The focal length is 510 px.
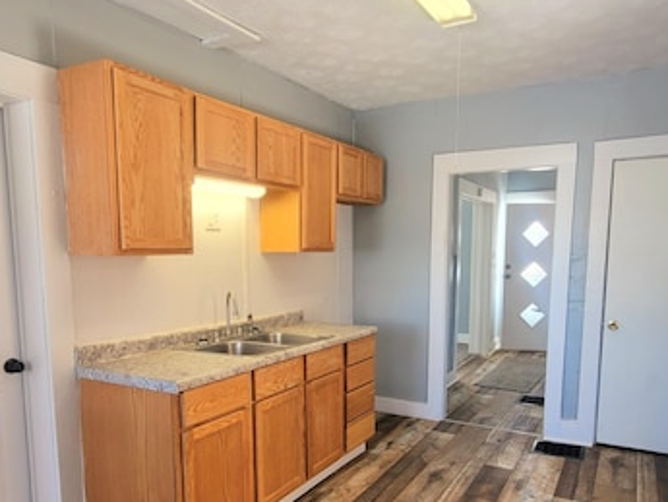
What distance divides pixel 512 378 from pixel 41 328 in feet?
15.9

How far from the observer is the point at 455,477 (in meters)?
3.06

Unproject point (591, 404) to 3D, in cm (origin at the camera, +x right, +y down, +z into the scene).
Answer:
(189, 113, 357)

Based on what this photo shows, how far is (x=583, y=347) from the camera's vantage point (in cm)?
362

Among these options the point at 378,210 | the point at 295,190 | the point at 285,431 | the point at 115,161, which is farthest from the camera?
the point at 378,210

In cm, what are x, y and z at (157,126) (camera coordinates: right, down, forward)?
(-78, -53, 240)

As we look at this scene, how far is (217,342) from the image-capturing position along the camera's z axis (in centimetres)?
304

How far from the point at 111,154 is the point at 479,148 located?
276 centimetres

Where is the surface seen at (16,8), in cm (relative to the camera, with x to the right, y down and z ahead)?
(-126, -94, 222)

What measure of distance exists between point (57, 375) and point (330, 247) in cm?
200

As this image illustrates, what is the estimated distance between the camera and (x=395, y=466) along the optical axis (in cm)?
325

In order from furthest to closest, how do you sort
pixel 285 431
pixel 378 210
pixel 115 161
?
pixel 378 210
pixel 285 431
pixel 115 161

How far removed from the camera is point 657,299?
3427 mm

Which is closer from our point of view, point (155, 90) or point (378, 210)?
point (155, 90)

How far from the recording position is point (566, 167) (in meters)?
3.72

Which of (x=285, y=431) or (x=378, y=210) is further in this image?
(x=378, y=210)

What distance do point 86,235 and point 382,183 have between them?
2.66m

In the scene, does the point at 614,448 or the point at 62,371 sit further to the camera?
the point at 614,448

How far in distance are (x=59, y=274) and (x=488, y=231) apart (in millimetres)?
5505

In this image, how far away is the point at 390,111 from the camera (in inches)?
174

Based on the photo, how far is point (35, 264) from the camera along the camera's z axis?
2.22 meters

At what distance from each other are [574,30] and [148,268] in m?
2.60

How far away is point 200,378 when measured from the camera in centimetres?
215
